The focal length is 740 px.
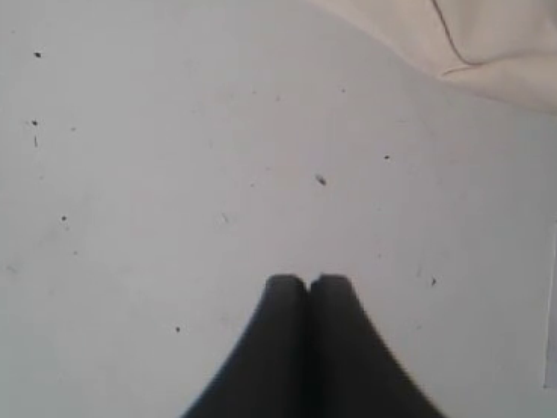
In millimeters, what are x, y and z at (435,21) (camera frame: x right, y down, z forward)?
(44, -52, 202)

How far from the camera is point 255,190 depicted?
29.5cm

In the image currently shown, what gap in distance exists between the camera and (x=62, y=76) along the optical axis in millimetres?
290

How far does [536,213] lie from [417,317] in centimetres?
6.2

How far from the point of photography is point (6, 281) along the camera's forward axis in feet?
1.028

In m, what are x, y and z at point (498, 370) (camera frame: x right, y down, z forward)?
(0.088, 0.064, 0.305)

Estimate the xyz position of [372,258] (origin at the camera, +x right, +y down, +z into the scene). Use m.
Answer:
(0.037, 0.020, 0.298)

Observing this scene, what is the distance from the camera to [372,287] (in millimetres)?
301

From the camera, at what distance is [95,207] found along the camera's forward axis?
0.302 metres

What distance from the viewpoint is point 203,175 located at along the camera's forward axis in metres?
0.295

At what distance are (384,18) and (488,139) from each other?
0.290 ft

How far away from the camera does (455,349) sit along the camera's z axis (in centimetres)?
30.4

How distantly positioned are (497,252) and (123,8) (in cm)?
17.4

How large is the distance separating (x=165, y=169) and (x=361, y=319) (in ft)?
0.668

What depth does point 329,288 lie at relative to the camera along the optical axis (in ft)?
0.374

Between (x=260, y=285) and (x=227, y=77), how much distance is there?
0.279 ft

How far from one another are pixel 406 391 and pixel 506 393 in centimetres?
24.1

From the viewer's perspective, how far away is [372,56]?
278mm
